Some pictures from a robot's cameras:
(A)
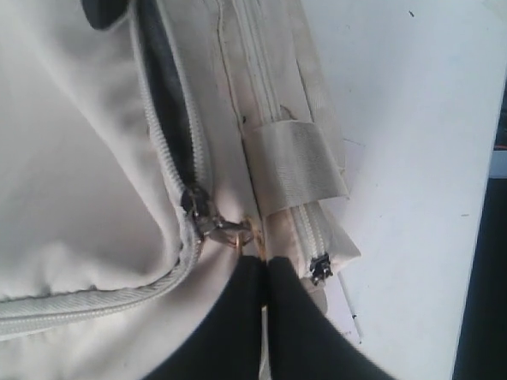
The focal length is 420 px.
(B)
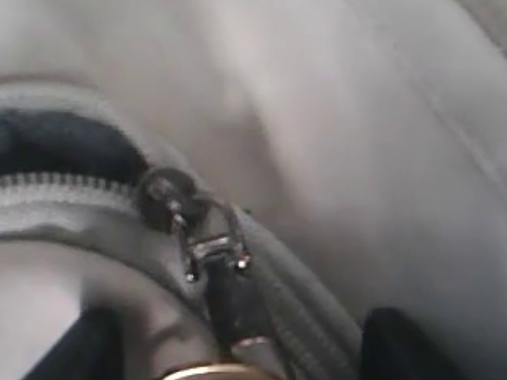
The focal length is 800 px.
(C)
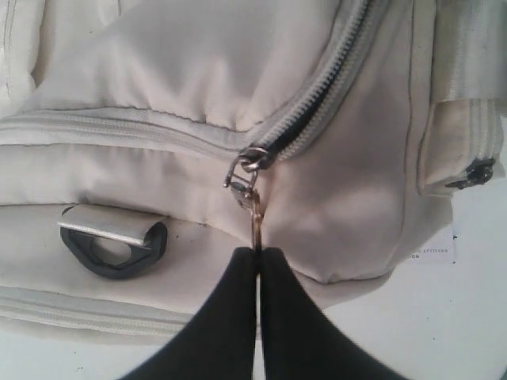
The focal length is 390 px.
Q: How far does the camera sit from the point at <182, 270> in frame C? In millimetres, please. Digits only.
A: 165
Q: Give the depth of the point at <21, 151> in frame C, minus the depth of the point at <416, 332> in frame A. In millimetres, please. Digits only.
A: -147
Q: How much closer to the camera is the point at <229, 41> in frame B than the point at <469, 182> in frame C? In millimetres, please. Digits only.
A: 70
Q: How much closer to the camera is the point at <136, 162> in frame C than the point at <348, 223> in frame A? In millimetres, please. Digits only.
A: 172
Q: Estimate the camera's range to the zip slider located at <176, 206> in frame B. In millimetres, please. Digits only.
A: 113
